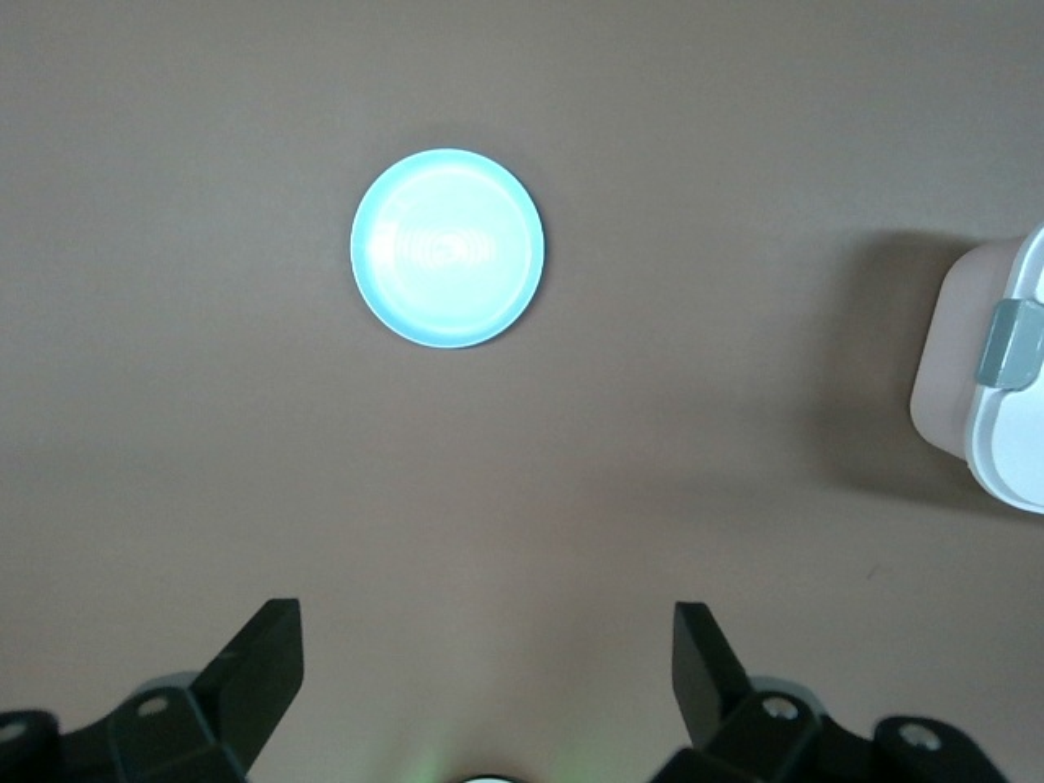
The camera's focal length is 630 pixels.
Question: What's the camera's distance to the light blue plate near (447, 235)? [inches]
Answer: Its depth is about 23.9 inches.

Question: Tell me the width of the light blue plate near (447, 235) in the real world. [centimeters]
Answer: roughly 18.3 centimeters

